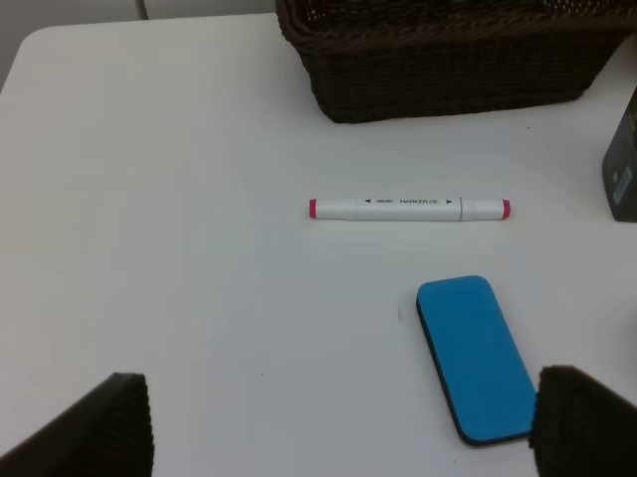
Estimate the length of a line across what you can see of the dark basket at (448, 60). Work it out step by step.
Physical size ~ 24.0 cm
Opposite edges: (302, 61), (606, 61)
Size in pixels = 606 - 302 = 304 px
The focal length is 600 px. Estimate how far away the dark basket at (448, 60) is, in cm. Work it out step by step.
Depth = focal length * physical size / size in pixels = 600 * 24.0 / 304 = 47.4 cm
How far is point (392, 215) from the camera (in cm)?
45.2
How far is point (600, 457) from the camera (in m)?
0.097
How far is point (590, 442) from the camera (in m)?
0.099
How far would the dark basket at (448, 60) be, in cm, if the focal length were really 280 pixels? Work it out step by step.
Depth = focal length * physical size / size in pixels = 280 * 24.0 / 304 = 22.1 cm
